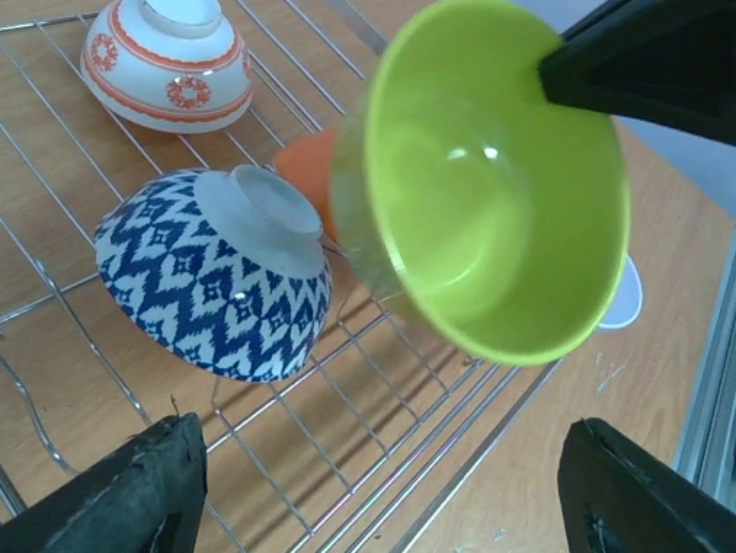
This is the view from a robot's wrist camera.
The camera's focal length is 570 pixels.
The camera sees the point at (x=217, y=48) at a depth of 36.3 cm.
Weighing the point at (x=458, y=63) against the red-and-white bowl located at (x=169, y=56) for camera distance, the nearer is the point at (x=458, y=63).
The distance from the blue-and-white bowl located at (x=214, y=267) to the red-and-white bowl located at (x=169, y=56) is 19.2 cm.
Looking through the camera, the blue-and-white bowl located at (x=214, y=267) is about 22.6 cm away.
